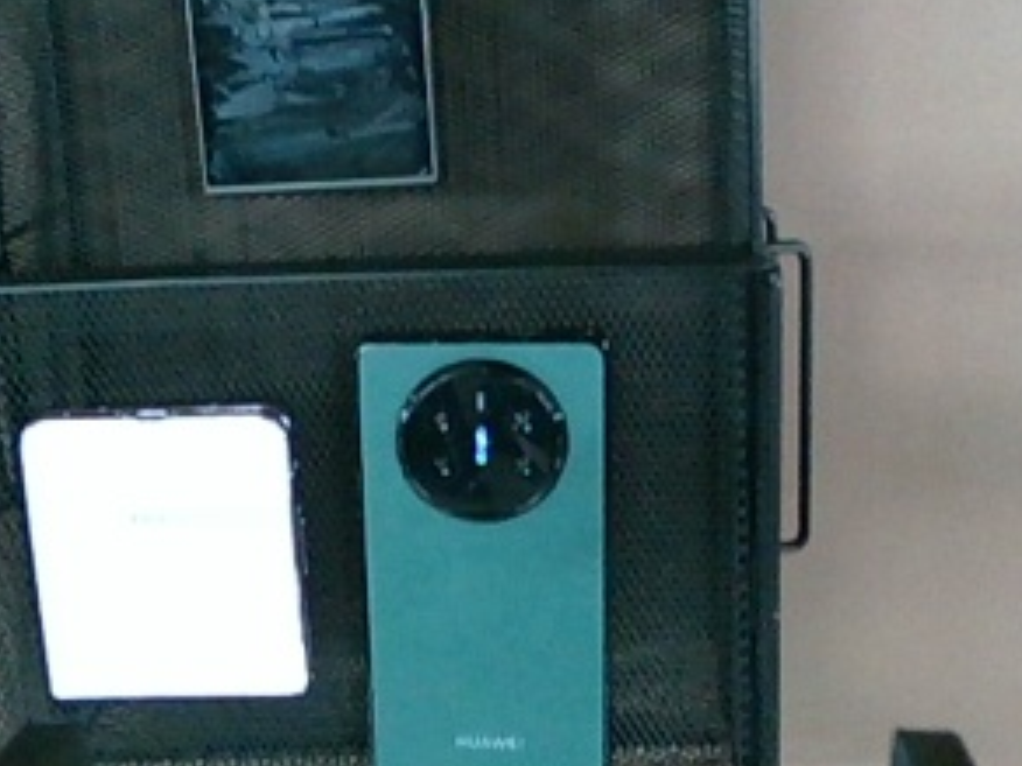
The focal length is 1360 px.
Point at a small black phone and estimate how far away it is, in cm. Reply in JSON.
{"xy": [309, 5], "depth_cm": 45.8}
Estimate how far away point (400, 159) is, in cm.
48.1
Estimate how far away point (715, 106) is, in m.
0.492
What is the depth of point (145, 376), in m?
0.487
